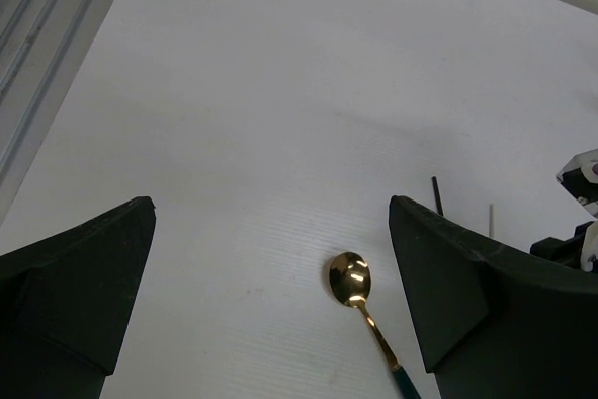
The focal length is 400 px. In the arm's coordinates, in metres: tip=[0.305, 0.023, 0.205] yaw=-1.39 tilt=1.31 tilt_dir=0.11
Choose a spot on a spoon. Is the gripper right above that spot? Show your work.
Spoon: at (349, 274)
Going straight down, the gripper lands at: (221, 275)
Error right in the picture ≈ 0.105 m
Error up in the picture ≈ 0.000 m
Picture right, in the arm's axes = (cos(yaw), sin(yaw)) = (cos(-1.39), sin(-1.39)) = (0.180, -0.984)
Picture up, in the arm's axes = (-sin(yaw), cos(yaw)) = (0.984, 0.180)
Move = error right * picture right + error up * picture up = 0.105 * (0.180, -0.984) + 0.000 * (0.984, 0.180) = (0.019, -0.103) m
Goal = tip + move = (0.305, 0.023) + (0.019, -0.103) = (0.324, -0.080) m
Distance to move = sqrt(0.019^2 + (-0.103)^2) = 0.105 m
Lined up (within 0.02 m)? 0.105 >= 0.02, so no
